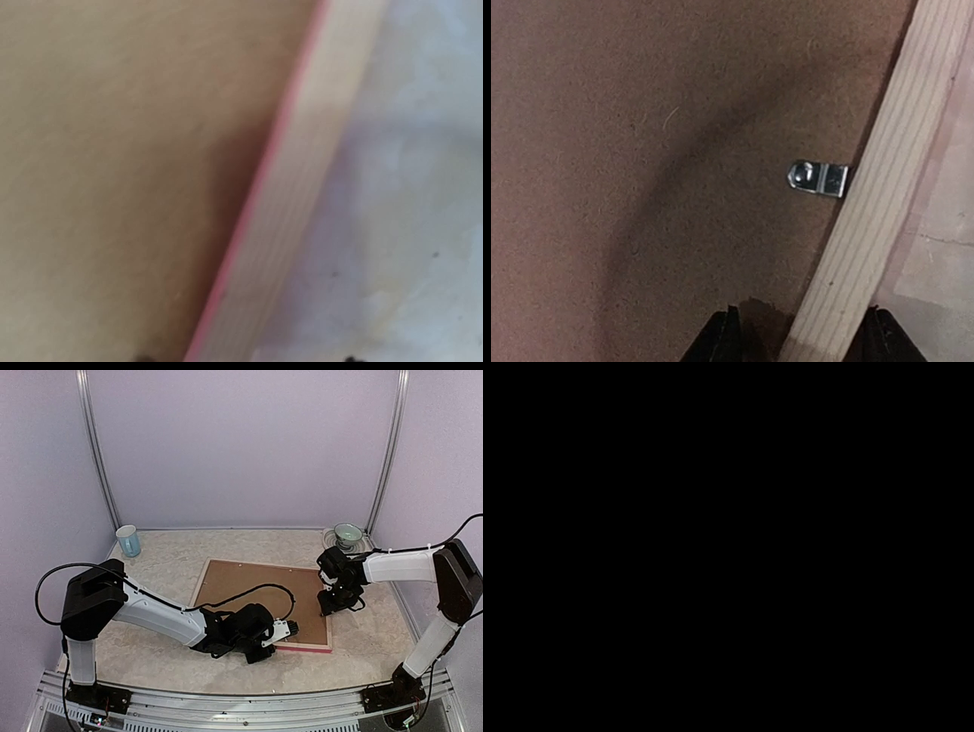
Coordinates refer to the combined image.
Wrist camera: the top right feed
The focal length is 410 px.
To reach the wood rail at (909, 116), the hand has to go right.
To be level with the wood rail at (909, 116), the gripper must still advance 3.1 cm.
